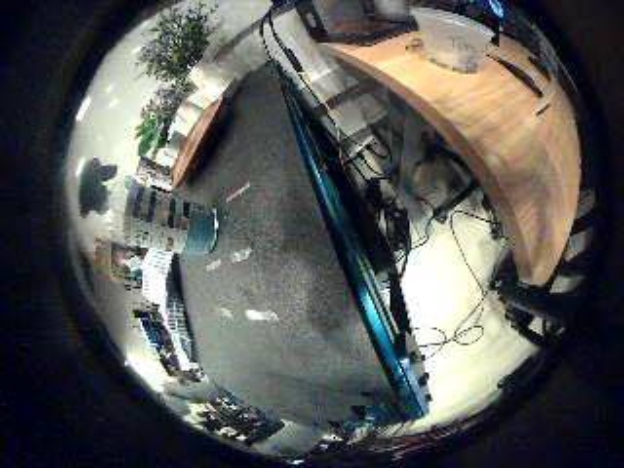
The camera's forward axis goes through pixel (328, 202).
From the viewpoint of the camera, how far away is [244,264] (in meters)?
0.129

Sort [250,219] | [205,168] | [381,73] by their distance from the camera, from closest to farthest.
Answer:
[250,219] → [381,73] → [205,168]

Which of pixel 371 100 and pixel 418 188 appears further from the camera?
pixel 418 188

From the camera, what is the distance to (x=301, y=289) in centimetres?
10.1

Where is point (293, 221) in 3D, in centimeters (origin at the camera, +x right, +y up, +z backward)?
(-3.3, -1.9, -12.1)

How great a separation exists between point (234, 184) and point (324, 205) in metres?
0.133

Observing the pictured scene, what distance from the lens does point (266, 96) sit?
22.4cm

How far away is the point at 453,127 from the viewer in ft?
0.344

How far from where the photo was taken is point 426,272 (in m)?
0.702

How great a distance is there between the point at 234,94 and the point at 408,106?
0.488 m

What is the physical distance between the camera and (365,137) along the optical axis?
95.5 cm

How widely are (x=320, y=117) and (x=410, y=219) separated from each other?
0.751 meters

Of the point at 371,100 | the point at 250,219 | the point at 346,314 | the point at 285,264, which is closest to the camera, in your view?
the point at 346,314

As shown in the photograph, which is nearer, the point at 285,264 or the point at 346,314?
the point at 346,314

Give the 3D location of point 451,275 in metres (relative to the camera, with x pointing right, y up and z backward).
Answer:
(0.693, -0.451, -0.635)

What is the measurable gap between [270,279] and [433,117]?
9.01 inches

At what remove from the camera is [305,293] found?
0.327 feet

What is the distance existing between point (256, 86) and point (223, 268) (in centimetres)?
38.3

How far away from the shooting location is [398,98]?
0.291 metres

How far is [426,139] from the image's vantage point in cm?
86.7

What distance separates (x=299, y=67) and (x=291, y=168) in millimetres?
310

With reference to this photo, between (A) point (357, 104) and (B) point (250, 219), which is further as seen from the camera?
(A) point (357, 104)

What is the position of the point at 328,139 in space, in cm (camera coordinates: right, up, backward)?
(-2.2, 31.7, -75.0)
